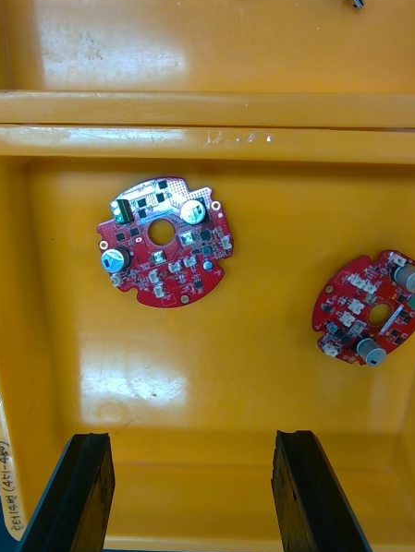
(1) Order point <131, 36> and point <336, 249> by distance to the camera: which is closest?
Solution: point <131, 36>
(2) Checking: how far is point <296, 70> from my camera right now?
Solution: 9.0 inches
(3) Estimate the distance from the camera to point <96, 413>.
Solution: 12.4 inches
(4) If I drew a straight line from point <131, 36> to point <26, 300>, how long would it be?
Solution: 7.5 inches
(5) Now determine: point <26, 300> or point <299, 53>, which is farther from the camera?
Solution: point <26, 300>
